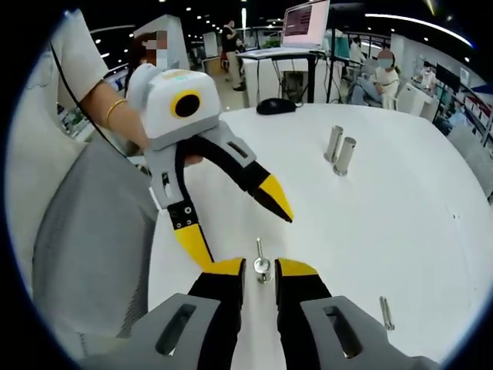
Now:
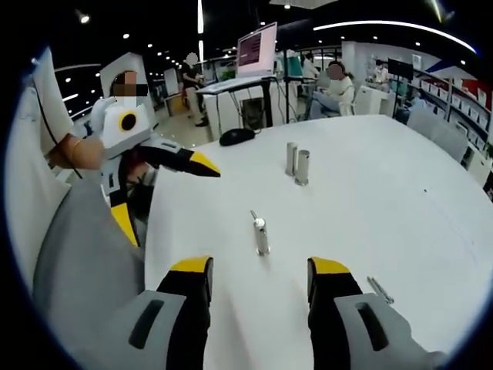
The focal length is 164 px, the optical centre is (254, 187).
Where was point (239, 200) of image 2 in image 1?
hidden
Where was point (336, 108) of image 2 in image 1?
[379, 98]
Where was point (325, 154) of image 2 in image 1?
[367, 146]
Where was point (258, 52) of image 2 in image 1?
[307, 25]
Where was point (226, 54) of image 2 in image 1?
[270, 24]
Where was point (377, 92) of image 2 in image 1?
[422, 94]
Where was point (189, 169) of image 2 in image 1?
moved
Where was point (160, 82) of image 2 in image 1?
[199, 44]
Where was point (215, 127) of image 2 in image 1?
[253, 93]
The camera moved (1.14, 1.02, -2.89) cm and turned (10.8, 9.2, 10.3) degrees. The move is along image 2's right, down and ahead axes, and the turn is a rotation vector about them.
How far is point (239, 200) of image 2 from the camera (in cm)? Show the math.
Match in image 1: hidden, so can't triangulate
Depth by eye ≈ 28.5 cm
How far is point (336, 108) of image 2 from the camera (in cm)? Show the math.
Match in image 1: (379, 98)
Lens distortion: too large to triangulate
Depth by eye ≈ 171.1 cm
